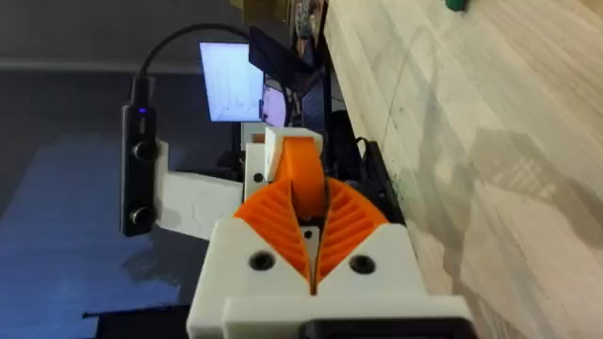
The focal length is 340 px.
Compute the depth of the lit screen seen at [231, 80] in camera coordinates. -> The camera sees the lit screen seen at [231, 80] at a depth of 164.9 cm.
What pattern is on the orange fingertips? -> Ridges
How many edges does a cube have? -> A cube has twelve edges.
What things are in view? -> A white gripper with orange fingertips, a black camera-like device with a cable, lit screens, a pale wooden tabletop and a small green object are in view.
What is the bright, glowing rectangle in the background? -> Screen
